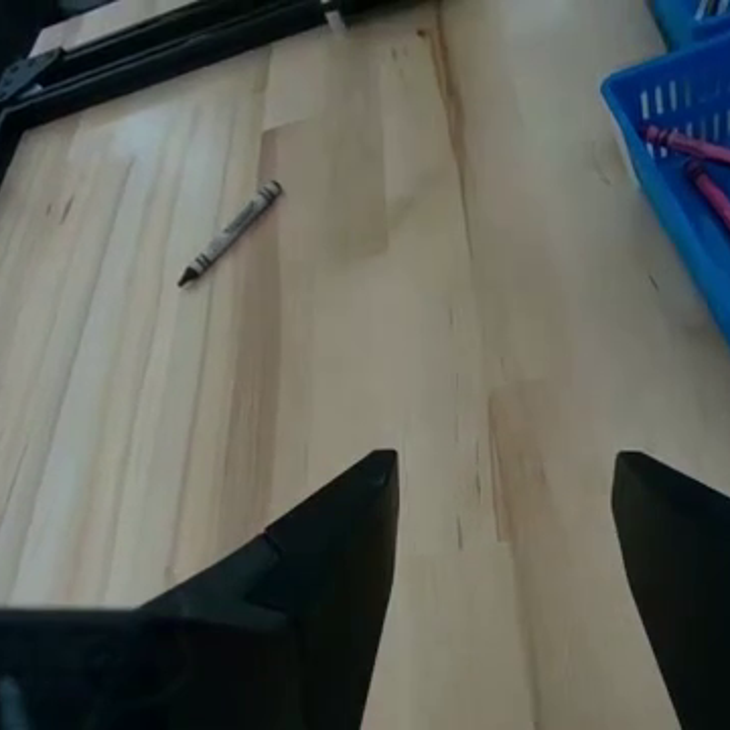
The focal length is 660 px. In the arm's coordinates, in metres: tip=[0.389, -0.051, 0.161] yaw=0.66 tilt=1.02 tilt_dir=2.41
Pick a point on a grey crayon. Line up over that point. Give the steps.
Grey crayon: at (270, 191)
Spot straight below the gripper: (608, 683)
Offset right in the image ~ -0.176 m
Offset up in the image ~ 0.305 m
Image right, in the arm's axes = (cos(yaw), sin(yaw)) = (cos(0.66), sin(0.66)) = (0.790, 0.613)
Image up, in the arm's axes = (-sin(yaw), cos(yaw)) = (-0.613, 0.790)
Move = offset right * image right + offset up * image up = -0.176 * (0.790, 0.613) + 0.305 * (-0.613, 0.790) = (-0.326, 0.133) m
New position = tip + move = (0.389, -0.051) + (-0.326, 0.133) = (0.063, 0.082) m
Distance to move = sqrt((-0.326)**2 + 0.133**2) = 0.352 m
Lined up to begin with (within 0.02 m)? 0.352 >= 0.02, so no
